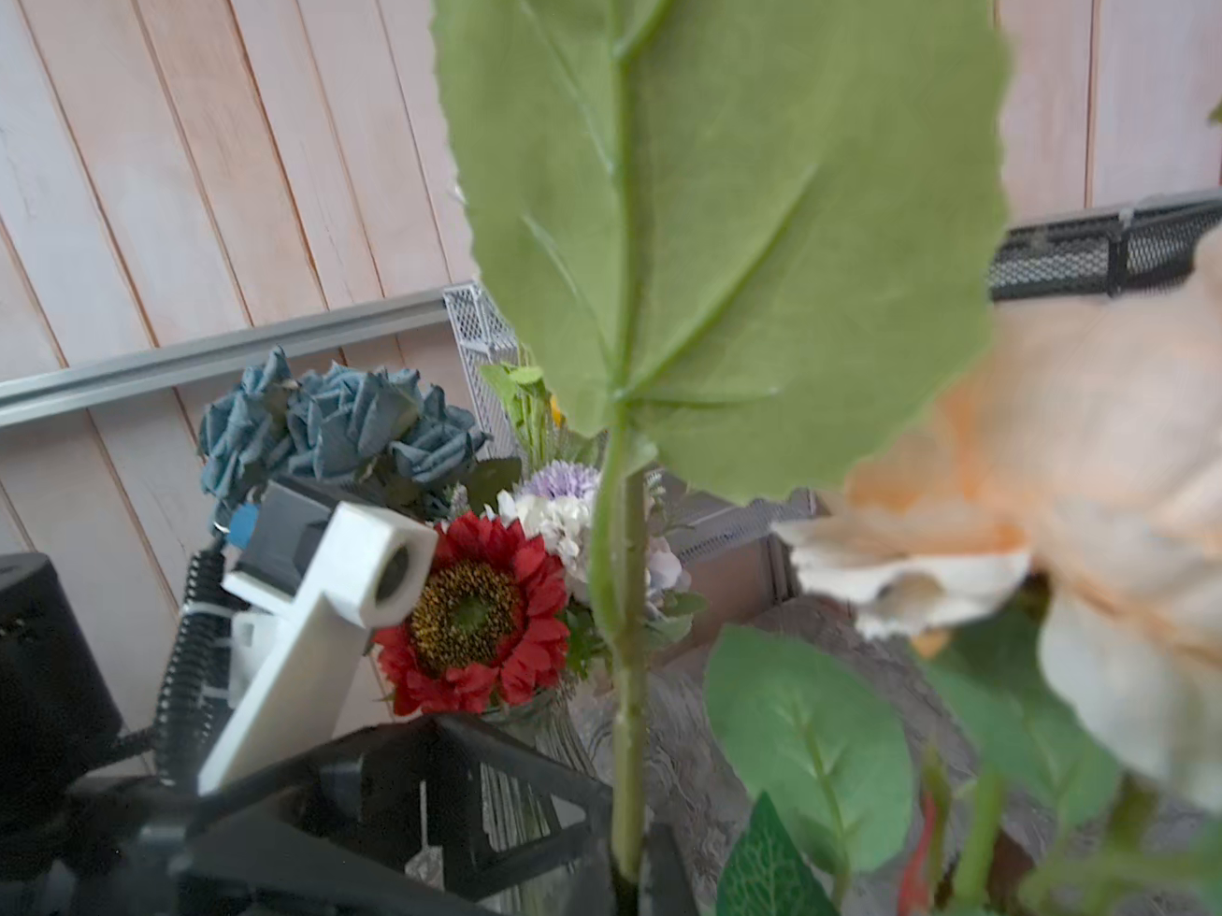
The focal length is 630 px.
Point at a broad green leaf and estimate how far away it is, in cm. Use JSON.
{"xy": [811, 738], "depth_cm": 12.2}
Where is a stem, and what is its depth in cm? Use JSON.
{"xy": [967, 875], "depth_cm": 10.4}
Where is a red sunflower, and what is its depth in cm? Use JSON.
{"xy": [481, 641], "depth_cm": 29.5}
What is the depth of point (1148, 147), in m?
0.405
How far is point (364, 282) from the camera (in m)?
0.593
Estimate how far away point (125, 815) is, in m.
0.185
